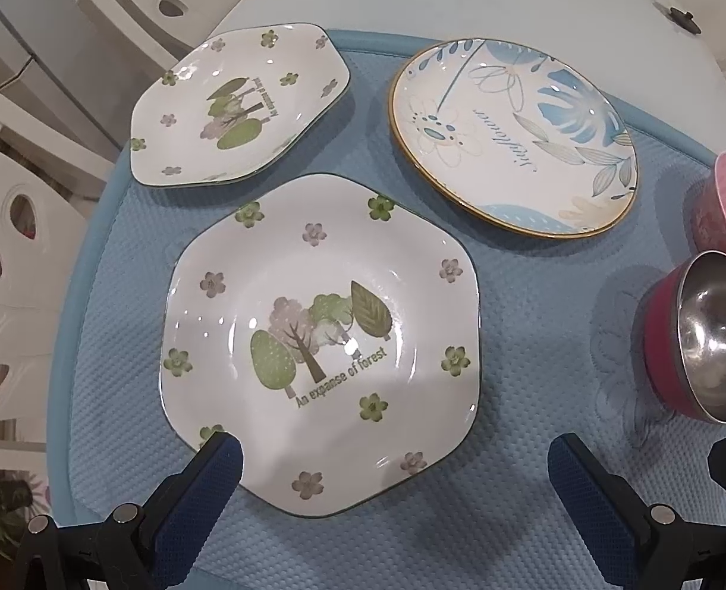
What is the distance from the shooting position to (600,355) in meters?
0.202

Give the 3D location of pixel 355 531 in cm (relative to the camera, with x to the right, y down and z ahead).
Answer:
(-0.7, 13.3, 17.6)

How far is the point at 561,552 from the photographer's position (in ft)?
0.531

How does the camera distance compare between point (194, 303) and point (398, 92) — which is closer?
point (194, 303)

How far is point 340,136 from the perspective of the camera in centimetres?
25.2

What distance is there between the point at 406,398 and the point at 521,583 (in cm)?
14.6

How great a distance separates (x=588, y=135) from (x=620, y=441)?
242 mm

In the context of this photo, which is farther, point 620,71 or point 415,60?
point 620,71

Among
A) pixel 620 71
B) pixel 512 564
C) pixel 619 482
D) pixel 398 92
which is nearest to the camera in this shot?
pixel 619 482

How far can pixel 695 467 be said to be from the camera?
16.8 centimetres

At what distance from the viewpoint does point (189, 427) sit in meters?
0.170

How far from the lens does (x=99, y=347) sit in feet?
0.709

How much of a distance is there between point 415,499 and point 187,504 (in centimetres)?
14.6

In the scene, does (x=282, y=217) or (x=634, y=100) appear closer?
(x=282, y=217)

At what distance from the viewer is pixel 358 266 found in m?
0.209

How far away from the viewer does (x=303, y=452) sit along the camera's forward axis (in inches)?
7.06

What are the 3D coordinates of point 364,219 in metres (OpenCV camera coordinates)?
(0.001, -0.043, 0.202)

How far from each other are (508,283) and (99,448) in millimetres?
307

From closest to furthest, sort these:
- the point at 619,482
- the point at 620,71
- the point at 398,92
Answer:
the point at 619,482, the point at 398,92, the point at 620,71

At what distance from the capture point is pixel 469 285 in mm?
187

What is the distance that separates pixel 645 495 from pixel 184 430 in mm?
303

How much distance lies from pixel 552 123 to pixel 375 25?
190 mm

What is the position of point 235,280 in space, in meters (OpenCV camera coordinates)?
(-0.074, -0.010, 0.204)
